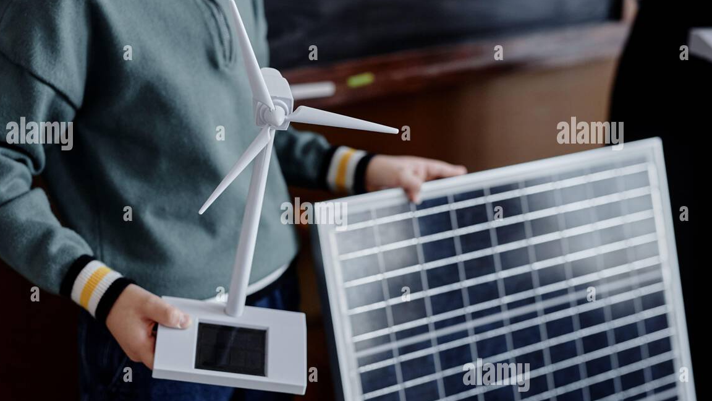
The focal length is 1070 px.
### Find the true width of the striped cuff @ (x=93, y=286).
~0.06 meters

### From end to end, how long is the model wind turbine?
~0.42 meters

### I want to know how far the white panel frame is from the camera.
~1.44 meters

